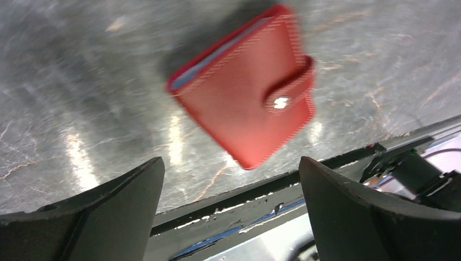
Confirm or deny: the small red wallet is wider than 5cm.

Yes.

Estimate the distance between the camera and the small red wallet.

Roughly 13.2cm.

